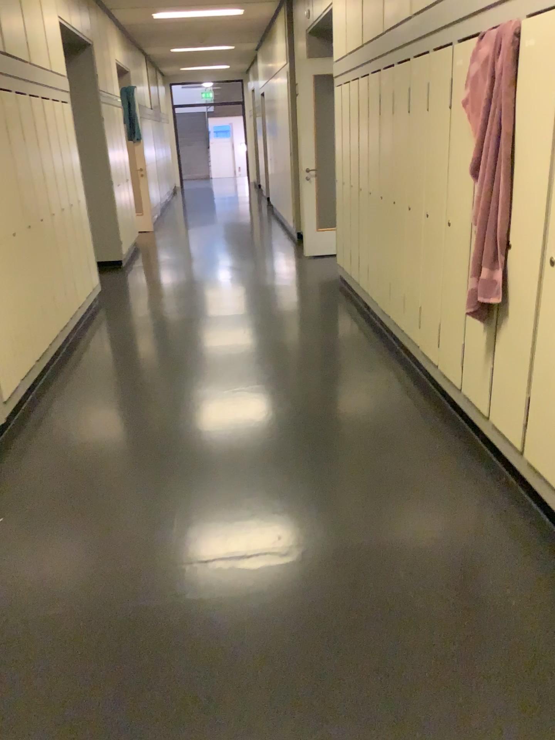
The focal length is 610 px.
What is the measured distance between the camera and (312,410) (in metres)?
3.36

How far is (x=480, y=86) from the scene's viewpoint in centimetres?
241

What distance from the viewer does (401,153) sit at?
143 inches

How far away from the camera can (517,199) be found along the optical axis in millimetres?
2271

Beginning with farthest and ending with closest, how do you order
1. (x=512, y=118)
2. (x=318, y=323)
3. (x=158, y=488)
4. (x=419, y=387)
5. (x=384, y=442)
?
(x=318, y=323) → (x=419, y=387) → (x=384, y=442) → (x=158, y=488) → (x=512, y=118)

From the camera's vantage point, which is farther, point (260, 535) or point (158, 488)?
point (158, 488)

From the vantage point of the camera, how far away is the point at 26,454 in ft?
10.2

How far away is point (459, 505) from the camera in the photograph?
96.8 inches

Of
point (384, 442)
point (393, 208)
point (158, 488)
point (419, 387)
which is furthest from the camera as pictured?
point (393, 208)

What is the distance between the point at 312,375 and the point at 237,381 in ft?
1.54

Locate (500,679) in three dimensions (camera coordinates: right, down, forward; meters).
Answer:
(0.61, 0.87, 1.68)

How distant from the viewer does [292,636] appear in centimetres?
187

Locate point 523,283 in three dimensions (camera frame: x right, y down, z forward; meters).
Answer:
(0.91, -0.29, 2.27)

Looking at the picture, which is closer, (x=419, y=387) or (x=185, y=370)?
(x=419, y=387)

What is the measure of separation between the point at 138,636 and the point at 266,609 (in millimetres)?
403

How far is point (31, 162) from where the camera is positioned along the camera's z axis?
399 centimetres

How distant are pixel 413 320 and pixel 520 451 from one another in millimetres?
1416

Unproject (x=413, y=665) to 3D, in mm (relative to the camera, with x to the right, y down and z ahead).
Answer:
(389, 860, 1738)

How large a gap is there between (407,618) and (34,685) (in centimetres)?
112

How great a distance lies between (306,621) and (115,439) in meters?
1.62

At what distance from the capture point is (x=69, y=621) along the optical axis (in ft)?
6.48

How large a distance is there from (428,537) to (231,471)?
944mm

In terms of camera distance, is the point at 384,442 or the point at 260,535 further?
the point at 384,442
